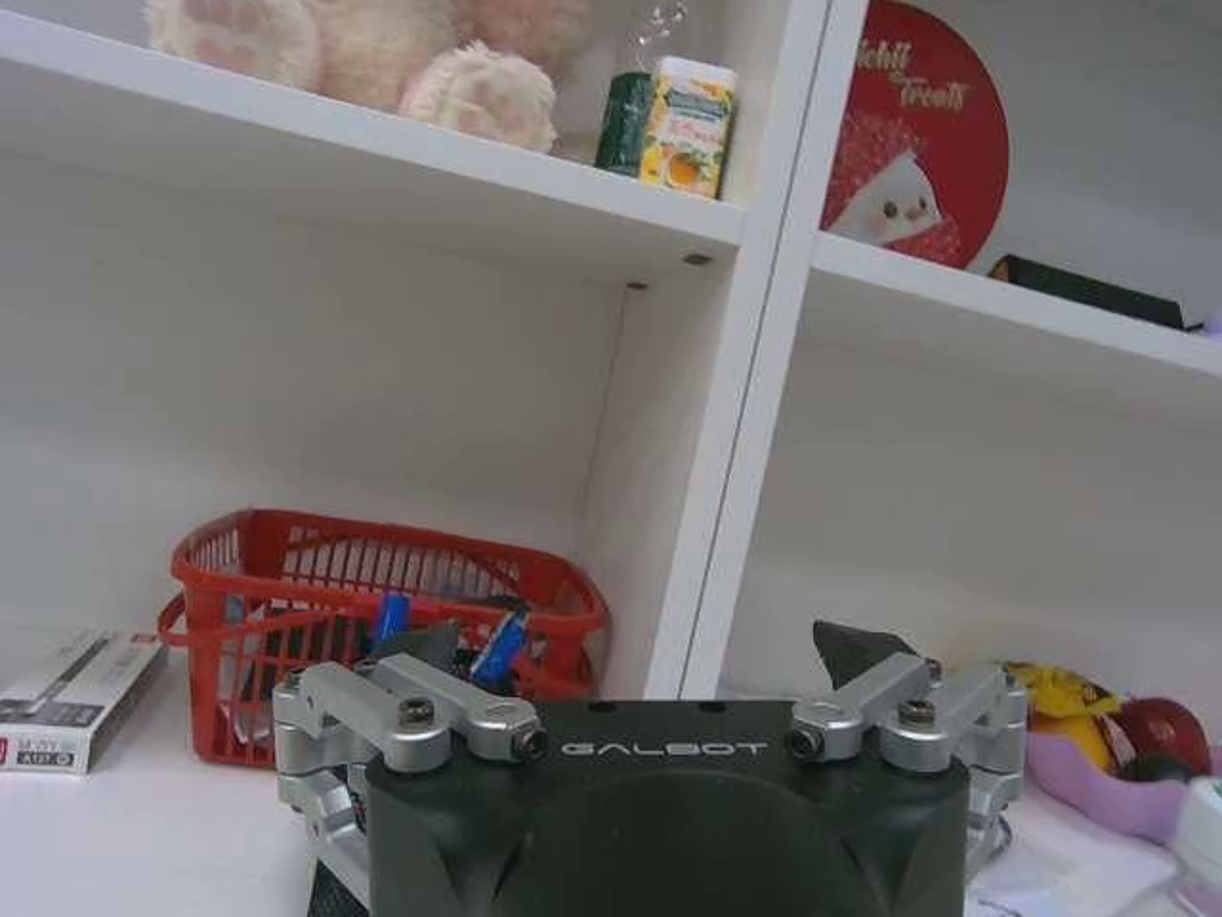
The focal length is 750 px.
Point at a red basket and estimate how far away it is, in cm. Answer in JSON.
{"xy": [281, 587], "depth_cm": 38.8}
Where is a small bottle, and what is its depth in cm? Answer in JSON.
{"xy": [646, 33], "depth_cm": 43.2}
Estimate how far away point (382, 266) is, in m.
0.55
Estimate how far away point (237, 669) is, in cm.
39.9
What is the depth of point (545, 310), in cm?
57.9
